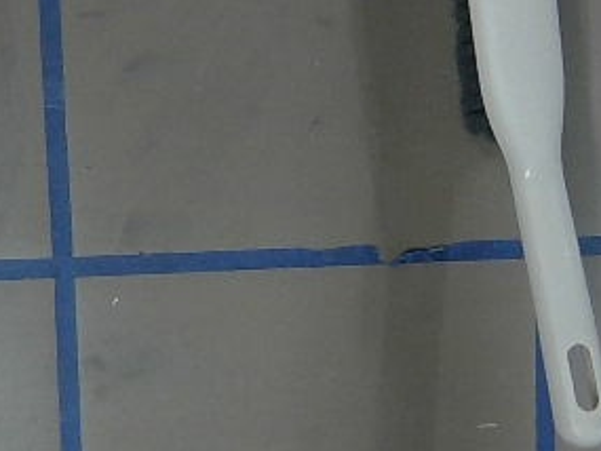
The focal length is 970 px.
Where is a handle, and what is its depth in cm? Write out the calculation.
Position in the image: (570, 342)
Opposite edges: (539, 169), (588, 445)
Size in pixels = √((588 - 539)² + (445 - 169)²) = 280 px
Actual size ≈ 12.0 cm
Depth = focal length × actual size / size in pixels = 970 × 12.0 / 280 = 41.6 cm
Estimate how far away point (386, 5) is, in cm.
47.7
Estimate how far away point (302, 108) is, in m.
0.477
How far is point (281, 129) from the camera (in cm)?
47.6
